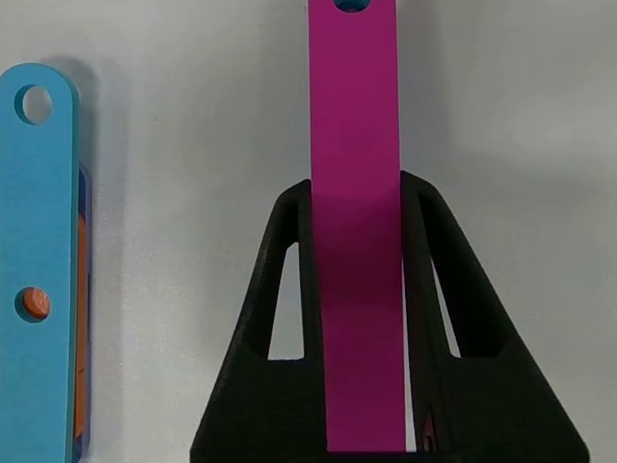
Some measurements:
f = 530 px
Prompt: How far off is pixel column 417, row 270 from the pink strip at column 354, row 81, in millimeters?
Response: 45 mm

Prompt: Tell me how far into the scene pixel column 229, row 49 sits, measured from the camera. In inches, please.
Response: 5.3 in

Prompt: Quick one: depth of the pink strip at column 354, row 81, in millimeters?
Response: 118 mm

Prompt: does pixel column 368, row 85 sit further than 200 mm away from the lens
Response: no

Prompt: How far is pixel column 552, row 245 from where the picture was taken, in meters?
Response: 0.133 m

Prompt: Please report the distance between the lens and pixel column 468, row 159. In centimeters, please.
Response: 13.3 cm

